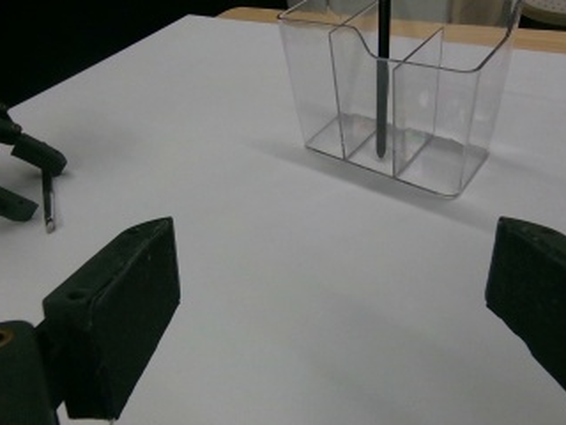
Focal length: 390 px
Tell me if the organiser at (420, 107) is beyond 50 centimetres from the camera. Return a boolean.
Answer: false
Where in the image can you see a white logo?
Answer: I can't spot any white logo.
